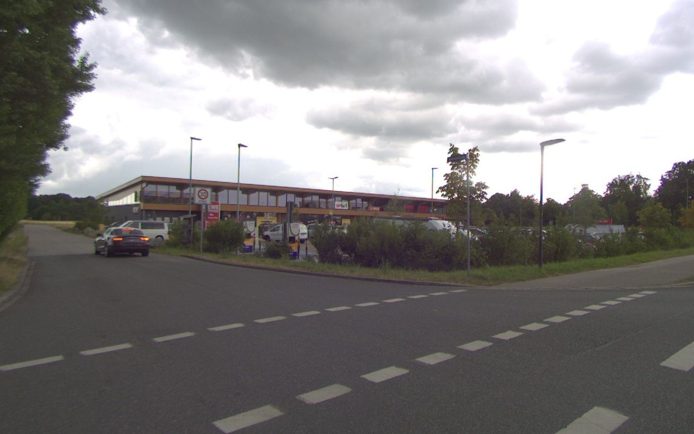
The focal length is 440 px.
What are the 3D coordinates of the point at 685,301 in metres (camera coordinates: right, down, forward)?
(6.33, 1.51, 7.83)

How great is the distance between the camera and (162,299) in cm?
907

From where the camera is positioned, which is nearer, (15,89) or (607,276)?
(15,89)

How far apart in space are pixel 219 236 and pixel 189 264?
6179 mm

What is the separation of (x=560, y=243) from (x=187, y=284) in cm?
1687

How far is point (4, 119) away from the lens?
1077 centimetres

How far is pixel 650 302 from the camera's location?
7778 millimetres

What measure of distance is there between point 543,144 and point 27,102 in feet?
45.8

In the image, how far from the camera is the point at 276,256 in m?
20.5

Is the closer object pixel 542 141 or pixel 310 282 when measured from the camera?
pixel 310 282

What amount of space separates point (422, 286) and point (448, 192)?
7.72m

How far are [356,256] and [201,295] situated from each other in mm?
11983

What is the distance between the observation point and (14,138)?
10.6 meters

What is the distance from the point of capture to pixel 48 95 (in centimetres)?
1124

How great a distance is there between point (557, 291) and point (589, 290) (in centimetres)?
68

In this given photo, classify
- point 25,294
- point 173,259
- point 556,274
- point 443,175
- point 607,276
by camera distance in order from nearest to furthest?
point 25,294 → point 607,276 → point 556,274 → point 443,175 → point 173,259

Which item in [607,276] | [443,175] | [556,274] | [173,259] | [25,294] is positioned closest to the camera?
[25,294]

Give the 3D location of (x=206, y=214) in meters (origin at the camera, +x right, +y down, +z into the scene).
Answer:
(-11.19, -0.18, 35.65)

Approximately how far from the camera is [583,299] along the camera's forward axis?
8.18m

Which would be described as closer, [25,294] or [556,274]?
[25,294]

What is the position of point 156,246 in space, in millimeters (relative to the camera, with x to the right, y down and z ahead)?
(-13140, 1927, 31040)

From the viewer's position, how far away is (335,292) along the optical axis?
992cm

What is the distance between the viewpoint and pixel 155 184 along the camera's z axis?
6932 cm
